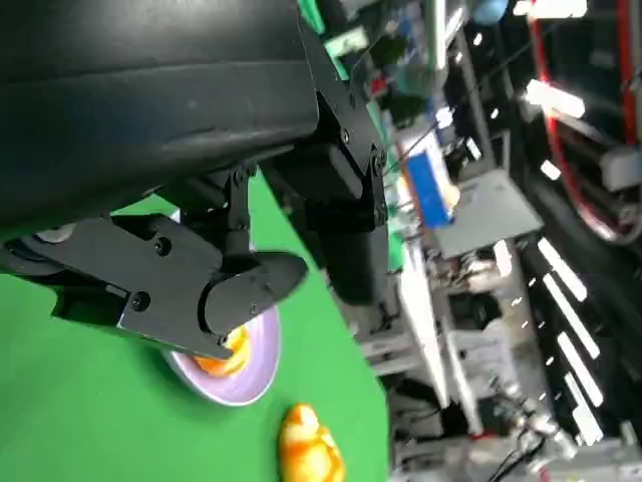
What distance is there between the loose bread seen at (x=309, y=446) and the spot at (x=343, y=390)?
9.6 inches
I need to know: is the plate seen at (x=256, y=367) nearer the camera than the spot at (x=293, y=337) is? (Y/N)
Y
the camera and the loose bread seen at (x=309, y=446) less than 6.8 inches apart? (Y/N)
N
